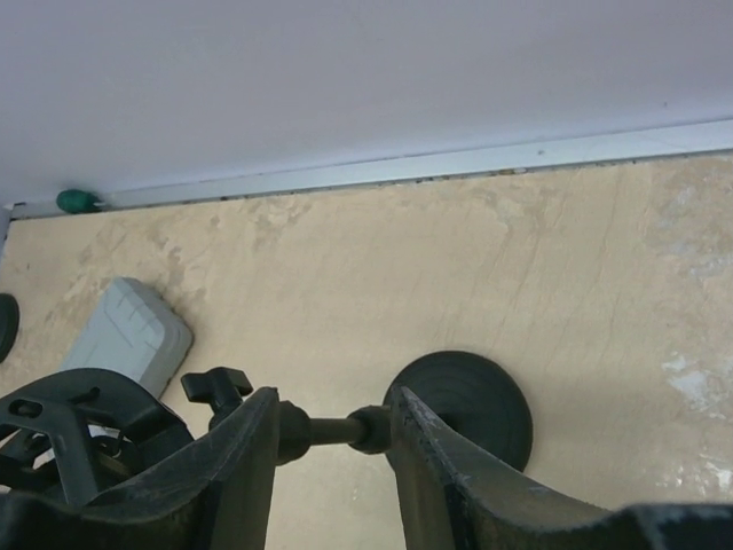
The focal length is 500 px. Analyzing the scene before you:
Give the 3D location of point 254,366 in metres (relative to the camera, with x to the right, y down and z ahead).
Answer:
(-0.101, 0.082, 0.442)

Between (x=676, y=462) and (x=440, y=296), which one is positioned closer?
(x=676, y=462)

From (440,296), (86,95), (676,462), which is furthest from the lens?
(86,95)

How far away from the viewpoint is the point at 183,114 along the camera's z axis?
1.435ft

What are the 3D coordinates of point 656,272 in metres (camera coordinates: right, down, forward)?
(0.182, -0.002, 0.323)

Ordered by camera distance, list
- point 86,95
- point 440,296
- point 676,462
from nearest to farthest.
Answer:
point 676,462 < point 440,296 < point 86,95

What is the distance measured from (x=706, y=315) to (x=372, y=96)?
267 mm

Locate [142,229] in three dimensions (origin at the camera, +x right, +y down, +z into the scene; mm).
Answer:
(-248, -50, 536)

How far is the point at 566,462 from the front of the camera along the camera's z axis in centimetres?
32.6

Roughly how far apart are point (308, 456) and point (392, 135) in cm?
27.4

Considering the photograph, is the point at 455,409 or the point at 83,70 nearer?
the point at 455,409

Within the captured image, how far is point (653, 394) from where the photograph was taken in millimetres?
312

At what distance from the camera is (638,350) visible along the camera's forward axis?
32.0cm

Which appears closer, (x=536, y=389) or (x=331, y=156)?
(x=536, y=389)

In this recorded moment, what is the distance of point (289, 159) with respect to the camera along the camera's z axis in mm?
465

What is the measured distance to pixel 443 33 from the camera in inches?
12.74

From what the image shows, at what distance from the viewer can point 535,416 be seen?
33.8cm

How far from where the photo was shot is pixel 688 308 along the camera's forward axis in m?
0.313

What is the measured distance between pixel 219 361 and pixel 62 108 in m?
0.285

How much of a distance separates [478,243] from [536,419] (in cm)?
13.0

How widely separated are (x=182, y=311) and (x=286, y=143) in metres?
0.196

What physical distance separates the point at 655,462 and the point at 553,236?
0.153 m

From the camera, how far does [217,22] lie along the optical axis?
33.7 cm
